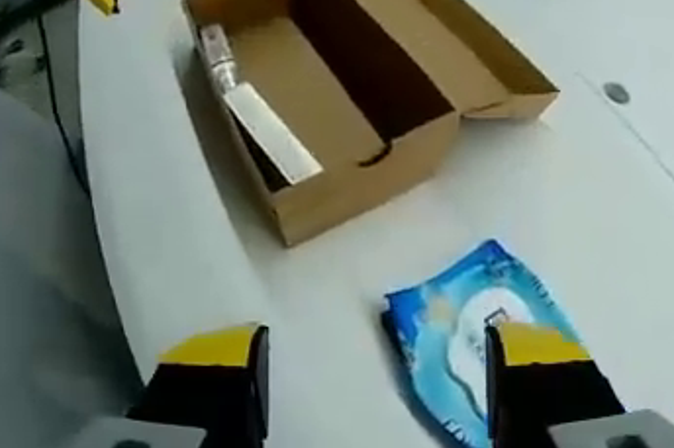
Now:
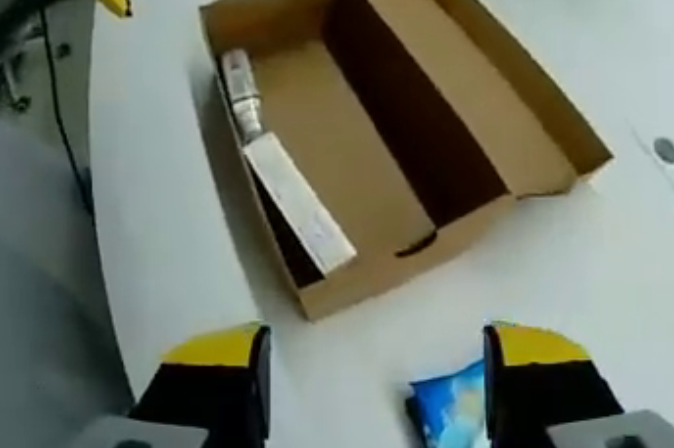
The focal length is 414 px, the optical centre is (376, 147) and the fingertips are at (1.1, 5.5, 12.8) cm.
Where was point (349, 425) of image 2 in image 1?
[329, 341]
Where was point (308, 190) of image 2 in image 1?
[280, 124]
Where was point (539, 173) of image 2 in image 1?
[481, 95]
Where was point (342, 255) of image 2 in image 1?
[309, 170]
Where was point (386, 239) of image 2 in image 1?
[347, 156]
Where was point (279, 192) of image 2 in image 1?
[253, 125]
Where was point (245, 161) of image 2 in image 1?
[224, 104]
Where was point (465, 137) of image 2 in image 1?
[417, 74]
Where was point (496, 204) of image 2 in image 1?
[444, 124]
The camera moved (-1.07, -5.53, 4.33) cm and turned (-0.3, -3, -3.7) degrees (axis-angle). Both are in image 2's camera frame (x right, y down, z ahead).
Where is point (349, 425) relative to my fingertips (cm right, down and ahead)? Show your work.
Same point in image 1: (329, 341)
Lens distortion: too large to triangulate
Depth by eye ≈ 25.0 cm
Right of the camera ≈ -1.9 cm
Down from the camera ≈ 20.3 cm
From the fingertips = (right, down, depth) − fingertips = (-1.9, 20.3, 25.0) − (1.1, 5.5, 12.8) = (-3.0, 14.8, 12.2) cm
Between the fingers? no
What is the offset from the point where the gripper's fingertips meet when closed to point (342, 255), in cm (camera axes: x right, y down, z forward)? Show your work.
Same point in image 1: (309, 170)
Lens distortion: small
With the camera's turn undone = (309, 170) rotated by (0.3, 3, 3.7) degrees = (330, 164)
Shift in y = 164 − 255 = -91 px
Pixels from centre = 164 − 147 = 17 px
Depth = (focal length × move down − pixels from centre × move ahead) / shift = (414 × (-5.53) − 17 × 4.33) / (-91) = (-2289.42 − 73.61) / (-91) = -2363.03 / (-91) = 26.0 cm
Right of the camera ≈ -2.2 cm
Down from the camera ≈ 7.0 cm
From the fingertips = (right, down, depth) − fingertips = (-2.2, 7.0, 26.0) − (1.1, 5.5, 12.8) = (-3.3, 1.5, 13.2) cm
Between the fingers? no
